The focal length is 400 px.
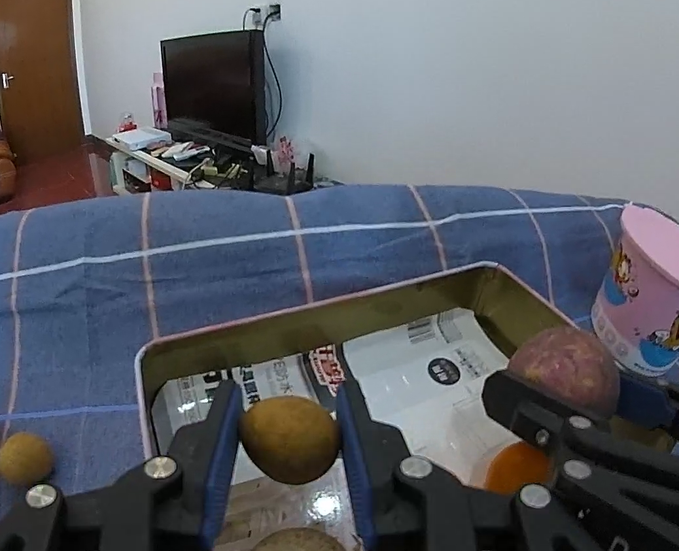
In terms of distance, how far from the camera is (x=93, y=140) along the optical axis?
11.071 ft

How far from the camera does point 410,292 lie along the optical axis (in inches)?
8.26

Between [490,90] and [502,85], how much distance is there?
38mm

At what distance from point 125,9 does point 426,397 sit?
306.7cm

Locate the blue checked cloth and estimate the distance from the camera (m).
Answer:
[38,302], 0.183 m

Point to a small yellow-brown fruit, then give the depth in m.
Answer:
[25, 456], 0.118 m

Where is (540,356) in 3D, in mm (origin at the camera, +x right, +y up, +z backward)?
(74, -28, -131)

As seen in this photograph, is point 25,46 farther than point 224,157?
Yes

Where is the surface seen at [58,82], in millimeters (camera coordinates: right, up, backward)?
(-2702, 1994, -2909)

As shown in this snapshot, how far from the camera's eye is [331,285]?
0.230 metres

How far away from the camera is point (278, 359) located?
0.637ft

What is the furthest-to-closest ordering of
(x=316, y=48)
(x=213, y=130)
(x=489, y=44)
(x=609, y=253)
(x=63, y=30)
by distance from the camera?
1. (x=63, y=30)
2. (x=213, y=130)
3. (x=316, y=48)
4. (x=489, y=44)
5. (x=609, y=253)

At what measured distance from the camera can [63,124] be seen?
3.148m

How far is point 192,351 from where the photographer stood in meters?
0.164

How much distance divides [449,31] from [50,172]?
3.384m

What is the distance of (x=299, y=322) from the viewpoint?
18.6cm

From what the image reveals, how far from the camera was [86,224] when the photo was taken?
20.7 cm

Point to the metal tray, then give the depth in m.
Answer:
[273, 325], 0.179 m

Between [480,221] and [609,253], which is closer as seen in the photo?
[480,221]

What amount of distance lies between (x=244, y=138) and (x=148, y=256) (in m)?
1.362
